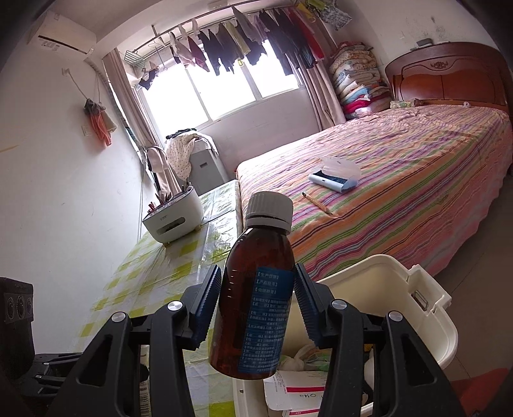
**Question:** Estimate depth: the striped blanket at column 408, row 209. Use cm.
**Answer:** 34.8 cm

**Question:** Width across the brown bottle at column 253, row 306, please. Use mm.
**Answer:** 39 mm

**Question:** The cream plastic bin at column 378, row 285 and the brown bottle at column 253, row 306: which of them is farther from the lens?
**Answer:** The cream plastic bin

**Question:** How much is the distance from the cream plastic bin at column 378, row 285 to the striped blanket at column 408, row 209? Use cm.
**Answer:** 24.7 cm

